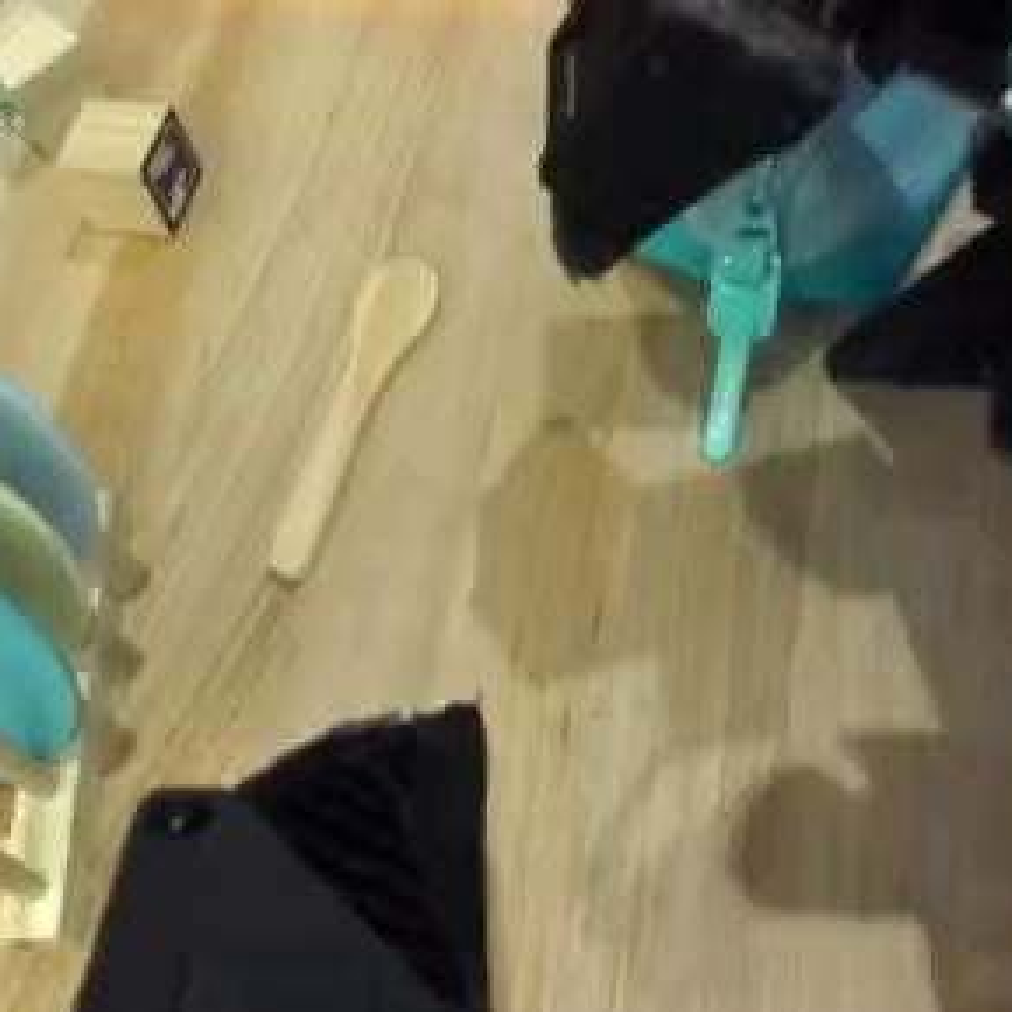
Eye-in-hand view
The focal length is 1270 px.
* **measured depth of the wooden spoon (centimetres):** 37.1
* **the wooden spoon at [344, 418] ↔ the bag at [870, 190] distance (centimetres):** 15.5
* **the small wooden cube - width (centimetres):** 4.3
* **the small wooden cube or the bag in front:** bag
